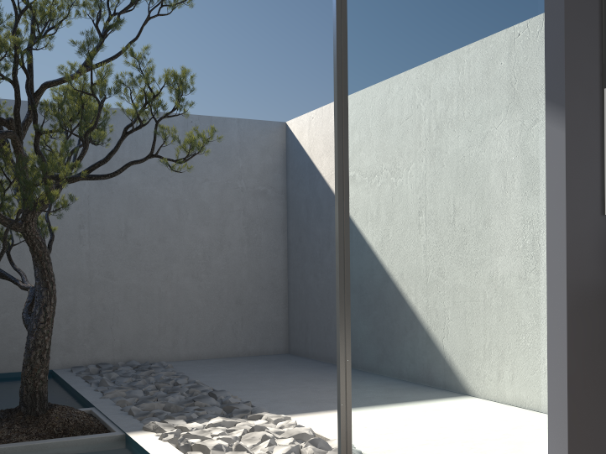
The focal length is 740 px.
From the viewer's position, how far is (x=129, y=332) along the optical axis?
26.1 ft

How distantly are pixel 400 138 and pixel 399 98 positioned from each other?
5.4 inches

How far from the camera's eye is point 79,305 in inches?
305

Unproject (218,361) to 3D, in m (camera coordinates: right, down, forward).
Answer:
(-0.93, 1.48, 8.11)

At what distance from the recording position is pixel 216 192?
848 cm

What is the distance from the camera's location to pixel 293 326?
8.66 m

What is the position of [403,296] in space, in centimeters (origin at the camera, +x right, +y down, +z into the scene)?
(35, 24, 255)

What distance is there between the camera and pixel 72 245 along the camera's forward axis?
7.74 meters

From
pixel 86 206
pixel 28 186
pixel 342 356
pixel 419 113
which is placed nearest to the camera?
pixel 342 356

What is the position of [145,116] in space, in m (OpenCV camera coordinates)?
(-0.93, -0.65, 4.42)

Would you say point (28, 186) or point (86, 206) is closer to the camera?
point (28, 186)

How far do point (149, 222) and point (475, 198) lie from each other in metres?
5.88

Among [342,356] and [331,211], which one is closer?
[342,356]

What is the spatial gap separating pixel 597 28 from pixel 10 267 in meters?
6.24

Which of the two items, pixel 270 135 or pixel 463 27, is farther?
pixel 270 135

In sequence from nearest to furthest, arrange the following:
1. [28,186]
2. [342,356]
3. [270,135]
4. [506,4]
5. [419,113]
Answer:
[342,356] < [419,113] < [506,4] < [28,186] < [270,135]

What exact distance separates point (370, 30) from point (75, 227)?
5875 mm

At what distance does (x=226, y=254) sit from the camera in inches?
334

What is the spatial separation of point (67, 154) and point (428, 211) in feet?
10.7

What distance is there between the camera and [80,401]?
5.98m

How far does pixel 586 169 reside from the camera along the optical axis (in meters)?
2.80

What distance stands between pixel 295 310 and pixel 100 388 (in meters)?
2.92

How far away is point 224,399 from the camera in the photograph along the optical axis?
18.3ft
